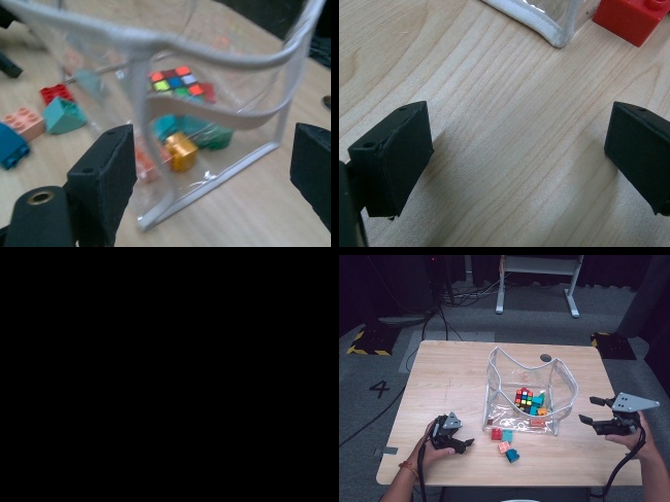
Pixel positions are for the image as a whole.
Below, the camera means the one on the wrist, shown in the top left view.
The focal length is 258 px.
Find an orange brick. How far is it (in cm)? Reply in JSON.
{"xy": [180, 152], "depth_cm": 26.8}
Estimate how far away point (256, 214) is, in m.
0.267
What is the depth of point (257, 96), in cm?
39.9
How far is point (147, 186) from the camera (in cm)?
27.1
